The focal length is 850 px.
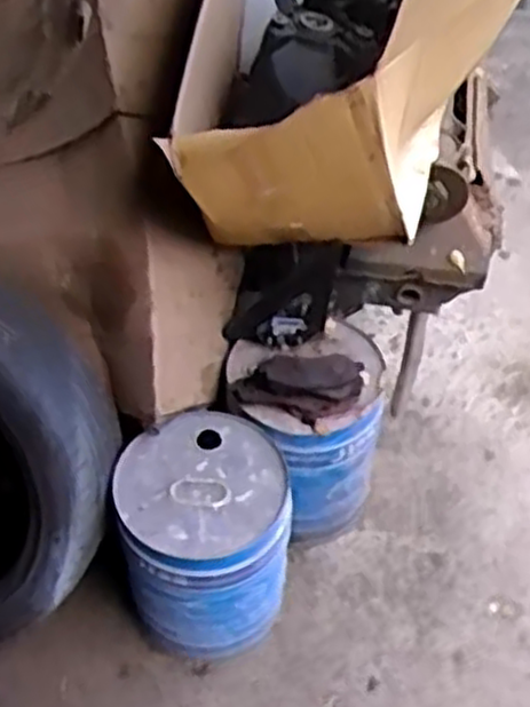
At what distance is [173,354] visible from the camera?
1.33 metres

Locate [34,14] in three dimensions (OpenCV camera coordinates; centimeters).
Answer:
(-33.6, -49.3, 126.3)

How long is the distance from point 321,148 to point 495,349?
1073 millimetres

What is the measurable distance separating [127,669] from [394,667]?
0.46m

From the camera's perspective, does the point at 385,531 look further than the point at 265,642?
Yes

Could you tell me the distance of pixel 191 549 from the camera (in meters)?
1.19

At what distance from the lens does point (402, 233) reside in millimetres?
1281

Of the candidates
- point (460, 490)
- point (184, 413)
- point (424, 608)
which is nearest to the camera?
point (184, 413)

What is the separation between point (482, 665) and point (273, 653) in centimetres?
35.2

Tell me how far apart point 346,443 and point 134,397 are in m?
0.35

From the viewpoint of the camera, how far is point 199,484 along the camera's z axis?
4.145ft

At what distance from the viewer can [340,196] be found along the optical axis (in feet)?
3.87

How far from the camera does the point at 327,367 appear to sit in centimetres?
136.7

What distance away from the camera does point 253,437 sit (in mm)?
1334

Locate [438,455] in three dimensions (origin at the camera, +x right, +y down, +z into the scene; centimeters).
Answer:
(35.7, 21.1, 175.1)

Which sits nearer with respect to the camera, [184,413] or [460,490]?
[184,413]

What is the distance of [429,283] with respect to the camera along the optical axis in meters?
1.49

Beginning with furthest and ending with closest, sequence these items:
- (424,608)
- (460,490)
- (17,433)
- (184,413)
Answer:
(460,490) → (424,608) → (184,413) → (17,433)

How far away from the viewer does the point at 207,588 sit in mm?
1261

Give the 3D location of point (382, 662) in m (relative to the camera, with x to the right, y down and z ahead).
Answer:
(0.202, 0.529, 1.430)

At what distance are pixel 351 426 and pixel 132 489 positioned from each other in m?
0.36

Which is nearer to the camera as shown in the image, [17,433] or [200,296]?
[17,433]

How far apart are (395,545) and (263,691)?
0.38 m
